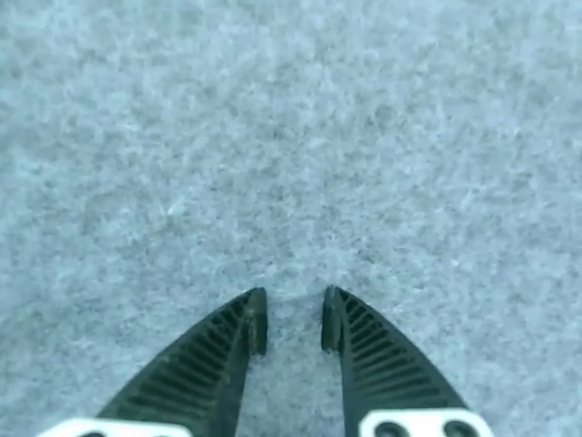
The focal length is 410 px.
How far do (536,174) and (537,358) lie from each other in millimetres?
64

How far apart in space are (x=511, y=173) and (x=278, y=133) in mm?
79

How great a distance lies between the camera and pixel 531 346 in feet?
0.472

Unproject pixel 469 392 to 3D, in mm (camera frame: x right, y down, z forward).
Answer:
(58, 60, 144)

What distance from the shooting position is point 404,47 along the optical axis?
13.3 centimetres

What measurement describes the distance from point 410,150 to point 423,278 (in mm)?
43

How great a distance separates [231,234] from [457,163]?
79 millimetres

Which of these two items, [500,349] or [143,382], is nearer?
[143,382]

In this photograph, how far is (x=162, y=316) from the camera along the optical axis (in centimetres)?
13.5

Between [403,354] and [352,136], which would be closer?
[403,354]

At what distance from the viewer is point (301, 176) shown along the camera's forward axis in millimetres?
134

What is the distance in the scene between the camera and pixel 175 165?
0.131 m

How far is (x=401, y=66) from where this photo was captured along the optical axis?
0.438 feet

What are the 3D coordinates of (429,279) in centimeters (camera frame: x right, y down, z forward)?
(4.3, 2.1, 14.0)

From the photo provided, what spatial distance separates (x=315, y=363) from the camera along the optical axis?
140 mm

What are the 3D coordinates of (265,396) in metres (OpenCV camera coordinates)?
(-0.012, 0.060, 0.140)

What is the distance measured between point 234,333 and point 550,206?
0.113m

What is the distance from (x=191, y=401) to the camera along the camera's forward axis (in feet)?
0.271

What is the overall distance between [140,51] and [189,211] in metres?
0.051

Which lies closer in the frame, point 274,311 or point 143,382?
point 143,382

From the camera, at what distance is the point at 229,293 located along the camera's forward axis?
5.35 inches
